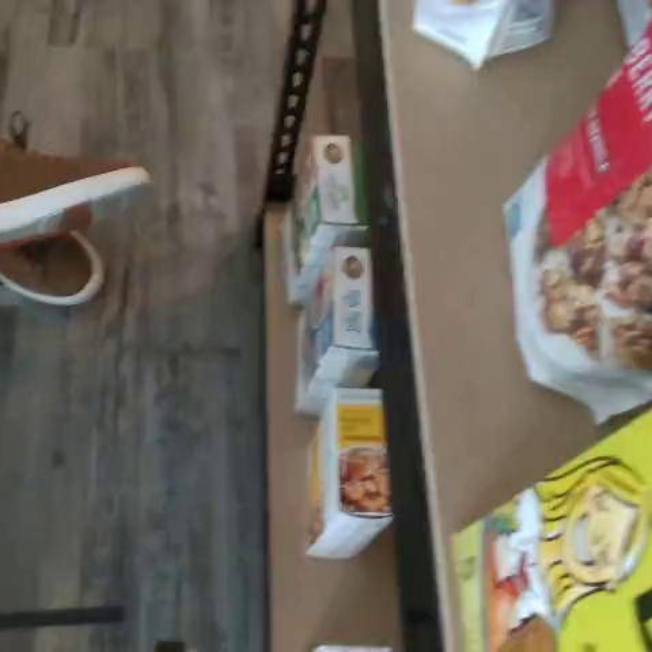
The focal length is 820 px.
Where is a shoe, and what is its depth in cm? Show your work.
Location: (3, 203)
Edge pixels: (11, 144), (37, 239)
Apparent size = √((37 - 11)² + (239 - 144)²) = 98 px
True size ≈ 12.4 cm
Distance from the camera = focal length · true size / apparent size = 820 · 12.4 / 98 = 103.8 cm
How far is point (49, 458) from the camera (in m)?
1.072
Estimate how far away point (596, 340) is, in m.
0.323
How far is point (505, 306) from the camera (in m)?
0.377
